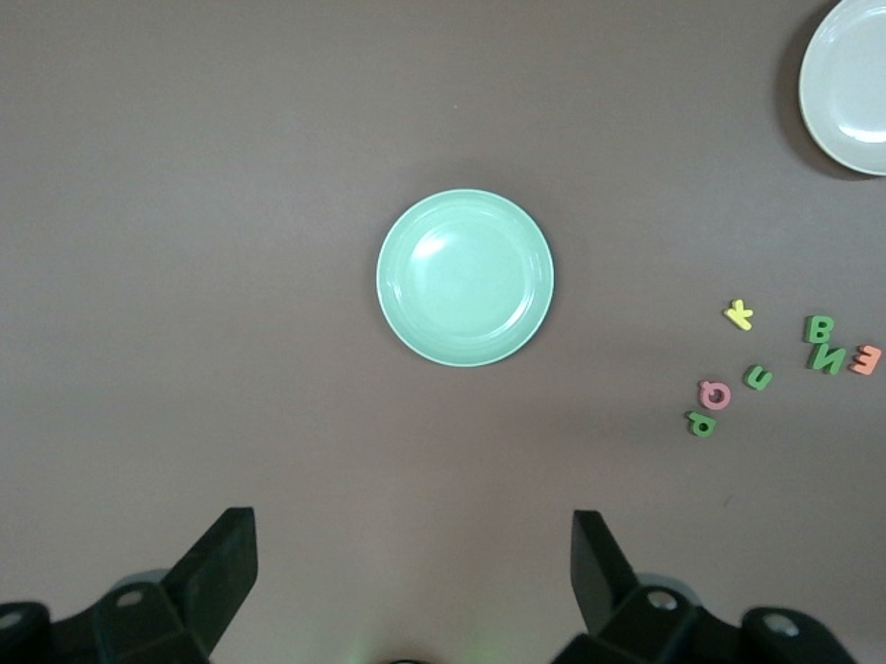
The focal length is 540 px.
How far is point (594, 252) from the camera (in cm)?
61.9
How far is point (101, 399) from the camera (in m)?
0.677
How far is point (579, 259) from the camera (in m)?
0.622
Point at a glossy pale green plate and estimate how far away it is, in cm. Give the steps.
Pixel: (465, 266)
Opposite edges: (377, 278), (553, 278)
Size in pixels = 553 - 377 = 176 px
Physical size ≈ 19.9 cm
Depth = focal length · physical size / size in pixels = 540 · 19.9 / 176 = 61.1 cm
